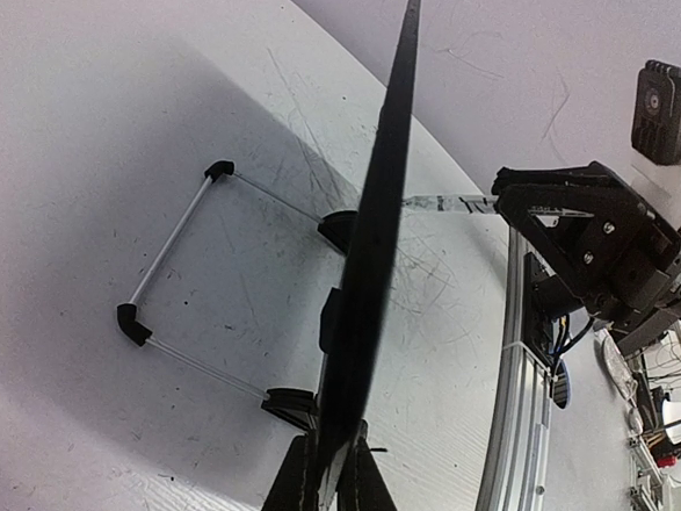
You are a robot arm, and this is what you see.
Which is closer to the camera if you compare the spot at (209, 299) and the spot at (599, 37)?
spot at (209, 299)
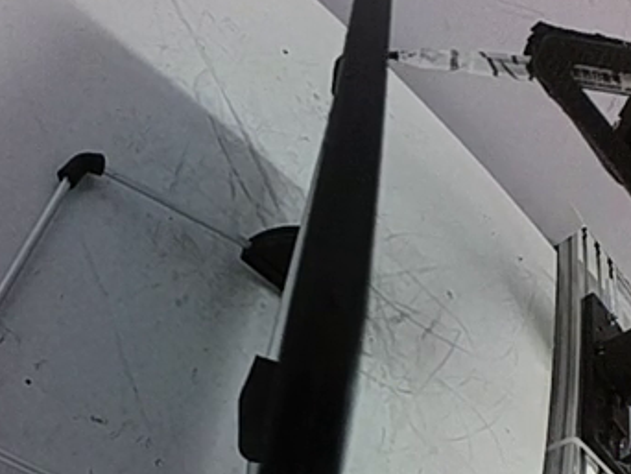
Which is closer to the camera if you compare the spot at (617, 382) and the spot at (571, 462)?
spot at (571, 462)
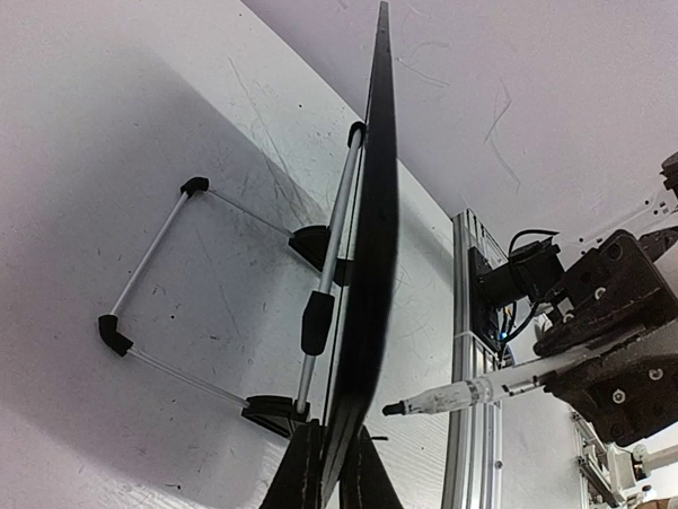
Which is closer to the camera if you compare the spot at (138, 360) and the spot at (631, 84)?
spot at (138, 360)
